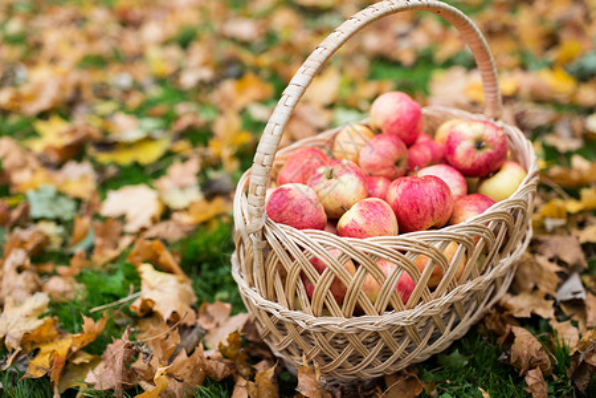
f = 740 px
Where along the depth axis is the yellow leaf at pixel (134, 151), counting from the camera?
1073 millimetres
